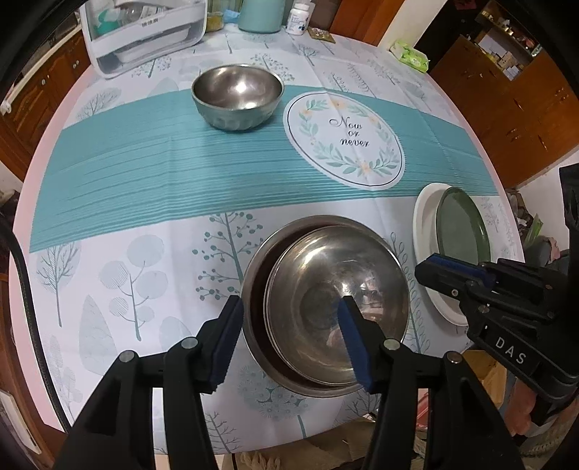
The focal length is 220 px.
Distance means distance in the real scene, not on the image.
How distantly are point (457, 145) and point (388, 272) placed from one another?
486 mm

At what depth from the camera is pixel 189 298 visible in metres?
0.188

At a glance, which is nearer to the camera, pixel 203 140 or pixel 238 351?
pixel 238 351

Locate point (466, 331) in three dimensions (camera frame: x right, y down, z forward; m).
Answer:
(0.281, 0.136, 0.248)

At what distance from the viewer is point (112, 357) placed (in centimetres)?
15.0

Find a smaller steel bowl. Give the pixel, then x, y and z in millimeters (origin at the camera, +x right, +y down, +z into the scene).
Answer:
(237, 96), at (-65, -191, 234)

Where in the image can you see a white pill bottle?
[298, 18]

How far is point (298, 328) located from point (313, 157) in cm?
20.6

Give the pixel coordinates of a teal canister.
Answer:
(261, 14)

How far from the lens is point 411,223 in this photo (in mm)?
271

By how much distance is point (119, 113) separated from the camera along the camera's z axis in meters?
0.223

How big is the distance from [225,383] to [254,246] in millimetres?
137

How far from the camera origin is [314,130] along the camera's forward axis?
10.95 inches

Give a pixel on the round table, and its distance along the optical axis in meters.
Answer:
(126,173), 0.204 meters

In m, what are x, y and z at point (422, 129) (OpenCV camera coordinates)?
(0.279, -0.241, 0.357)

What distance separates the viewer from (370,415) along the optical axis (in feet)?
0.631

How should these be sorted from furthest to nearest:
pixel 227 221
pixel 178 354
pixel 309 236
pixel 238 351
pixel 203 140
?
pixel 203 140 > pixel 227 221 > pixel 238 351 > pixel 309 236 > pixel 178 354

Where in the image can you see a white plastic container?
(144, 32)

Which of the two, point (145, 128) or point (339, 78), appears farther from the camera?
point (339, 78)

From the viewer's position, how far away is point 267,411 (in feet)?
0.563

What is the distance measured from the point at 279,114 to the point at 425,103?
0.443m

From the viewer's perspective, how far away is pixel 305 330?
144 mm
